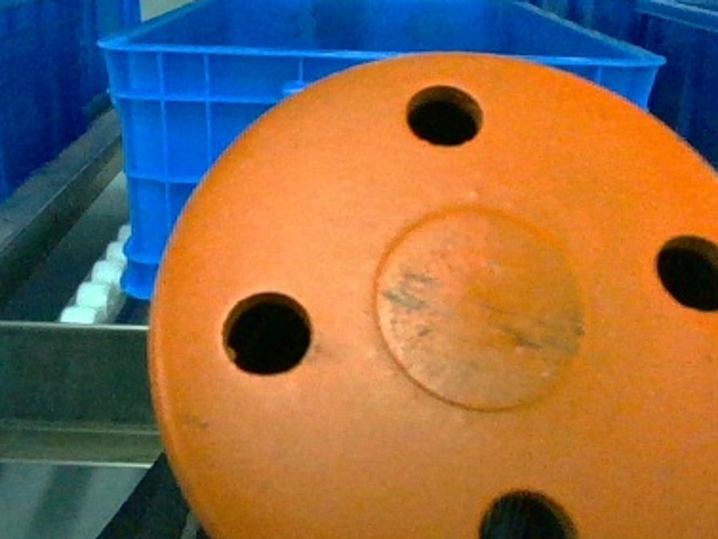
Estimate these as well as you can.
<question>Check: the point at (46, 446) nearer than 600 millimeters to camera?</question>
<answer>yes</answer>
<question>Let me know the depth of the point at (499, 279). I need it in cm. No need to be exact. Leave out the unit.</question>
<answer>8</answer>
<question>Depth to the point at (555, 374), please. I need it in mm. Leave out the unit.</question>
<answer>78</answer>
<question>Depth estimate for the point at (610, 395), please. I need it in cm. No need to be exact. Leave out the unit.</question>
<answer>8</answer>
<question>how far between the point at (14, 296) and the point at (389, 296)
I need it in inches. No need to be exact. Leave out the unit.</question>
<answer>22</answer>
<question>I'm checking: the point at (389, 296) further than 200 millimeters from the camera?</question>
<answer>no</answer>
